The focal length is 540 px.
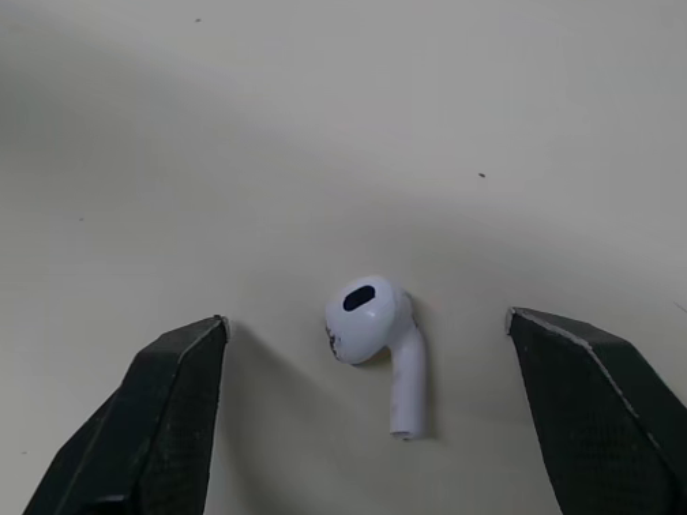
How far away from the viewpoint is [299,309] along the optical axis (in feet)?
0.343

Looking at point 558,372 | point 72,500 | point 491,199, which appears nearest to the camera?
point 72,500

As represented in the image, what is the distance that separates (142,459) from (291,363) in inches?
1.75

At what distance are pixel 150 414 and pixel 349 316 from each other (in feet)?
0.145

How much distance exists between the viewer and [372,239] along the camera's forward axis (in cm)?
10.9

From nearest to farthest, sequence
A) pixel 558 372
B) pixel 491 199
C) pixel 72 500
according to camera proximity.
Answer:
1. pixel 72 500
2. pixel 558 372
3. pixel 491 199

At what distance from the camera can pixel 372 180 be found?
0.374ft

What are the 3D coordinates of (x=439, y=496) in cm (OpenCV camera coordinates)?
(1.7, 4.2, 9.2)

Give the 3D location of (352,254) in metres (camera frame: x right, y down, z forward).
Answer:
(0.002, -0.001, 0.108)

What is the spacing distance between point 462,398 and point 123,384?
0.060 metres

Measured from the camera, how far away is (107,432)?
6.2 cm

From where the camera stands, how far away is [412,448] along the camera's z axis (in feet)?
0.313

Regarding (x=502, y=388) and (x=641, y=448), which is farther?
(x=502, y=388)

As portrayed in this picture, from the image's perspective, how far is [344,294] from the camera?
103 millimetres

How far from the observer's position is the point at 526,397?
9.6 centimetres

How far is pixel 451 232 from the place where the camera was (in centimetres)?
10.9

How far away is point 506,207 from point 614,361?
4.6 cm

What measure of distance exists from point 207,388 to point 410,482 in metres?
0.040

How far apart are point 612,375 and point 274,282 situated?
0.062m

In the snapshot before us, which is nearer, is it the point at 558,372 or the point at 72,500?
the point at 72,500

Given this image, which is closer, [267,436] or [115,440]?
[115,440]

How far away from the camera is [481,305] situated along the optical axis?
10.4 centimetres

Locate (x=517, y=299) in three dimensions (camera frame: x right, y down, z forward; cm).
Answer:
(3.4, 0.8, 10.4)
